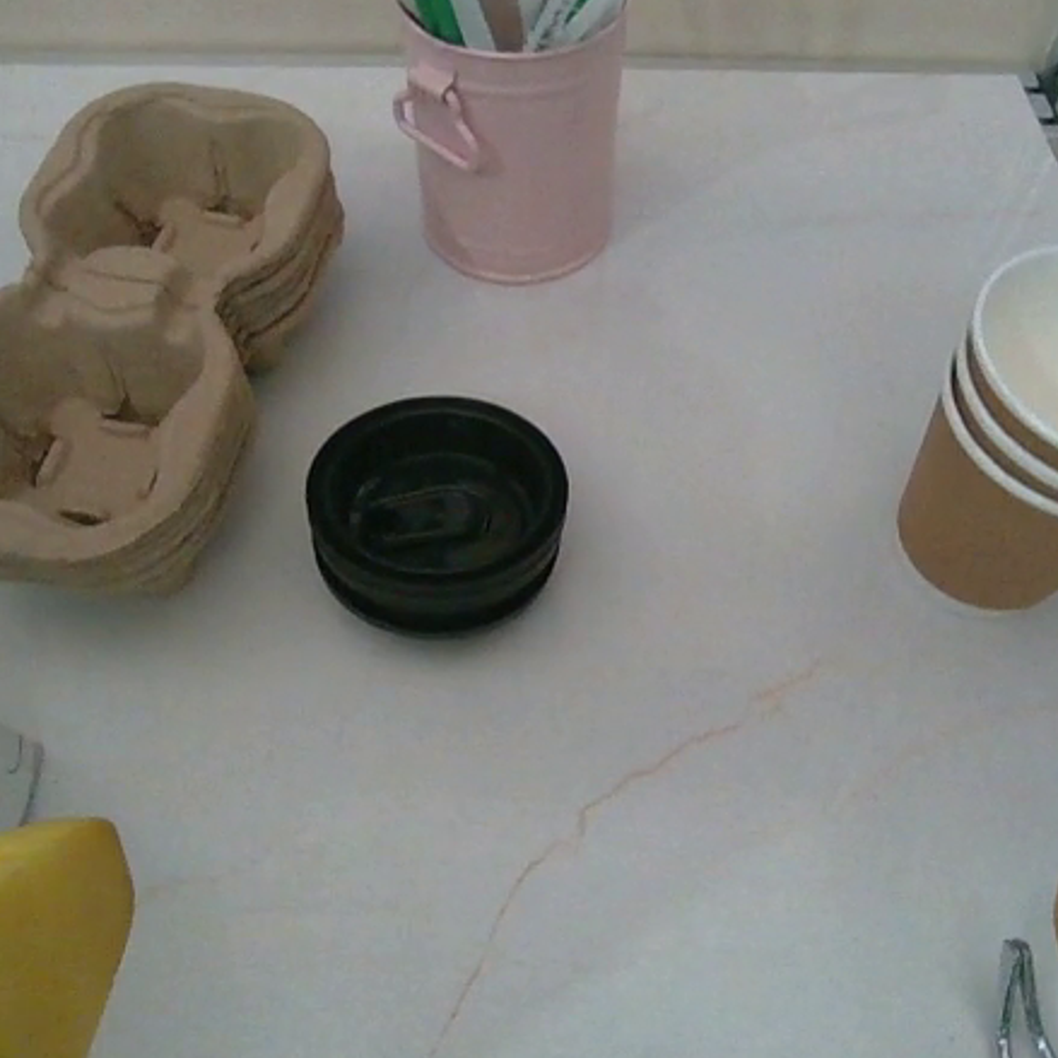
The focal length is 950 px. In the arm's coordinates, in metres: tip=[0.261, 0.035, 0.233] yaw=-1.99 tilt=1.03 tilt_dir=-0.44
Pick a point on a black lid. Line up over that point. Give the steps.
Black lid: at (435, 495)
Where the gripper would land: (555, 1043)
Gap right in the image: about -0.049 m
Gap up in the image: about 0.177 m
Image right, in the arm's axes = (cos(yaw), sin(yaw)) = (cos(-1.99), sin(-1.99)) = (-0.407, -0.913)
Image up, in the arm's axes = (-sin(yaw), cos(yaw)) = (0.913, -0.407)
Move = gap right * image right + gap up * image up = -0.049 * (-0.407, -0.913) + 0.177 * (0.913, -0.407) = (0.182, -0.027) m
New position = tip + move = (0.261, 0.035) + (0.182, -0.027) = (0.443, 0.008) m
Distance to move = sqrt(0.182^2 + (-0.027)^2) = 0.184 m
Lined up before the move (within 0.02 m)? 0.184 >= 0.02, so no
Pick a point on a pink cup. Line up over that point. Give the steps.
Pink cup: at (509, 128)
Where the gripper would land: (555, 1043)
Gap right in the image: about -0.029 m
Gap up in the image: about 0.315 m
Image right, in the arm's axes = (cos(yaw), sin(yaw)) = (cos(-1.99), sin(-1.99)) = (-0.407, -0.913)
Image up, in the arm's axes = (-sin(yaw), cos(yaw)) = (0.913, -0.407)
Move = gap right * image right + gap up * image up = -0.029 * (-0.407, -0.913) + 0.315 * (0.913, -0.407) = (0.299, -0.102) m
New position = tip + move = (0.261, 0.035) + (0.299, -0.102) = (0.560, -0.067) m
Distance to move = sqrt(0.299^2 + (-0.102)^2) = 0.316 m
Lined up before the move (within 0.02 m)? 0.316 >= 0.02, so no
